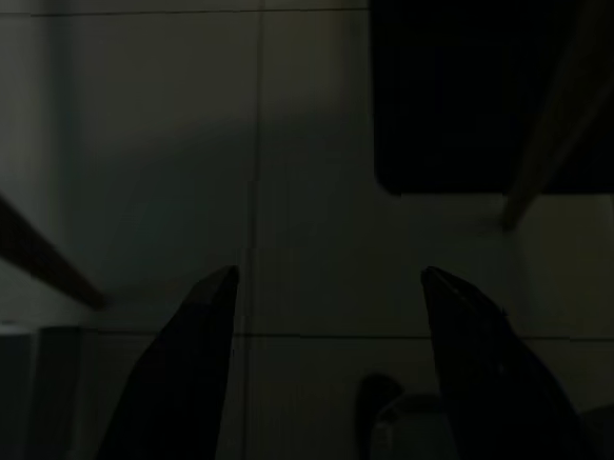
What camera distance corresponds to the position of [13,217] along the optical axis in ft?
1.395

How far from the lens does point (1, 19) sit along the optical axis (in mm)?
855

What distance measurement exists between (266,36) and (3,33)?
0.543 metres

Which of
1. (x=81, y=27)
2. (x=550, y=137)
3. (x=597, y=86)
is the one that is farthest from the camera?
(x=81, y=27)

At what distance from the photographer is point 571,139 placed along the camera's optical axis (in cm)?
43.8

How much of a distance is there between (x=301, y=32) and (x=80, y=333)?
690mm

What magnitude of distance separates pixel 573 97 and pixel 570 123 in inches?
1.56

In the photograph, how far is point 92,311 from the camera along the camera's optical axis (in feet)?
2.335

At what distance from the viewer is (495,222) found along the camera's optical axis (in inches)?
28.66

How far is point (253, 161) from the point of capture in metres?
0.769

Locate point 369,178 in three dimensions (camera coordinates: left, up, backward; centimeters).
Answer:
(-11.1, 9.2, -75.8)

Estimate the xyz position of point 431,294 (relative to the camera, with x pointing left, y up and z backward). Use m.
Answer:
(-0.032, -0.016, -0.108)

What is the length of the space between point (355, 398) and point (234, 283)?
62.4cm

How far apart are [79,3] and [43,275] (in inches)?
25.29

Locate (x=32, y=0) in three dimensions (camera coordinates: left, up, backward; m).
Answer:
(0.570, 0.477, -0.862)

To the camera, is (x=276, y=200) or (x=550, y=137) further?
(x=276, y=200)

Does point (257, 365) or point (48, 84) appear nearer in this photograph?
point (257, 365)

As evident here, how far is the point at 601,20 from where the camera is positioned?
0.304 meters

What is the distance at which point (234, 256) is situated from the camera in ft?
2.382

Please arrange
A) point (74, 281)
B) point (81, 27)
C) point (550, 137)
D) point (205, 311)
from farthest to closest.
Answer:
point (81, 27) > point (74, 281) > point (550, 137) > point (205, 311)

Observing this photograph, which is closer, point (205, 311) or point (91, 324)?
point (205, 311)

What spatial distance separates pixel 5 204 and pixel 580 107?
1.838 feet

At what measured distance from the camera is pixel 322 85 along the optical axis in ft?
2.641
